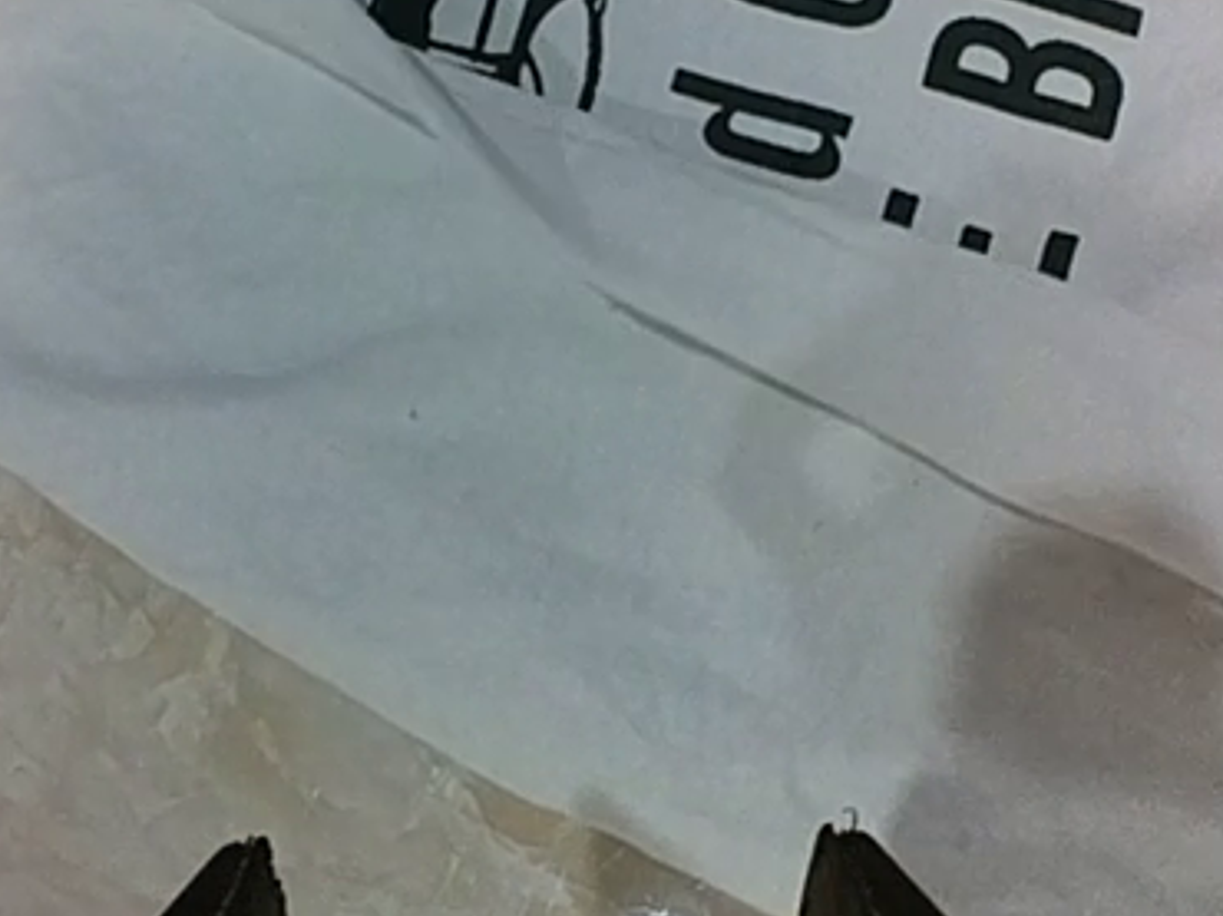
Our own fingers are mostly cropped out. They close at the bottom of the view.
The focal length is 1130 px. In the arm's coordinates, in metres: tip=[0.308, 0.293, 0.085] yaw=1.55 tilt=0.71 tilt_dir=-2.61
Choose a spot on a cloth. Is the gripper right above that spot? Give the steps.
Cloth: pixel (560, 428)
Spot straight below the gripper: (744, 732)
Error right in the image ≈ -0.028 m
Error up in the image ≈ 0.047 m
Image right, in the arm's axes = (cos(yaw), sin(yaw)) = (cos(1.55), sin(1.55)) = (0.021, 1.000)
Image up, in the arm's axes = (-sin(yaw), cos(yaw)) = (-1.000, 0.021)
Move = error right × image right + error up × image up = -0.028 × (0.021, 1.000) + 0.047 × (-1.000, 0.021) = (-0.048, -0.027) m
Target = tip + move = (0.308, 0.293) + (-0.048, -0.027) = (0.260, 0.266) m
Length of the move = √((-0.048)² + (-0.027)²) = 0.055 m
Lined up (within 0.02 m)? 0.055 ≥ 0.02, so no
